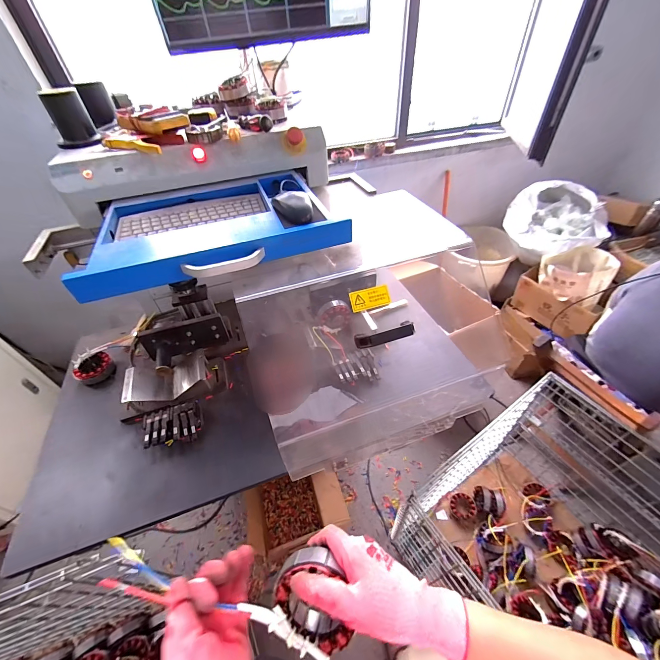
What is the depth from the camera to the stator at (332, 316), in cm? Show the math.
Opposite edges: (316, 315), (351, 315)
Actual size across the line of sight: about 9.1 cm
Size in pixels = 351 - 316 = 35 px
Focal length: about 300 px
Distance = focal length * actual size / size in pixels = 300 * 9.1 / 35 = 78.0 cm
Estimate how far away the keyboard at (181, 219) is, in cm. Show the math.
Opposite edges: (117, 229), (263, 200)
Actual size across the line of sight: about 31.6 cm
Size in pixels = sqrt((263 - 117)^2 + (229 - 200)^2) = 149 px
Distance = focal length * actual size / size in pixels = 300 * 31.6 / 149 = 63.6 cm
